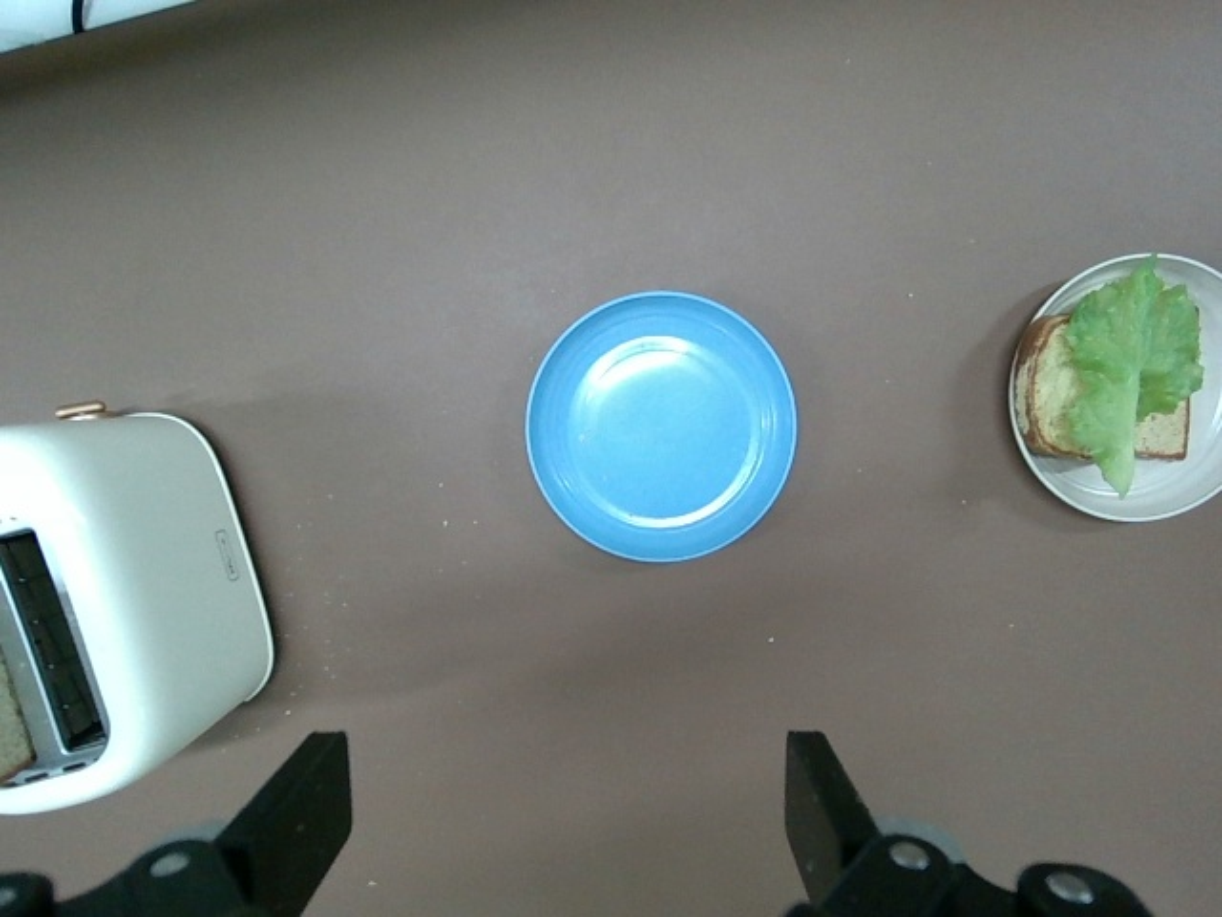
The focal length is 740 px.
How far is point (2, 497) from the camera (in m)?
0.40
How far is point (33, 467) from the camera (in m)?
0.40
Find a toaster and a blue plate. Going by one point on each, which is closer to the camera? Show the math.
Toaster: pixel (134, 612), depth ≈ 42.3 cm
Blue plate: pixel (659, 411), depth ≈ 55.5 cm
Comparison: 42.3 < 55.5
Answer: toaster
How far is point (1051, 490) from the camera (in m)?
0.56
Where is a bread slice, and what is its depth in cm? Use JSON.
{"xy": [1045, 381], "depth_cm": 51.8}
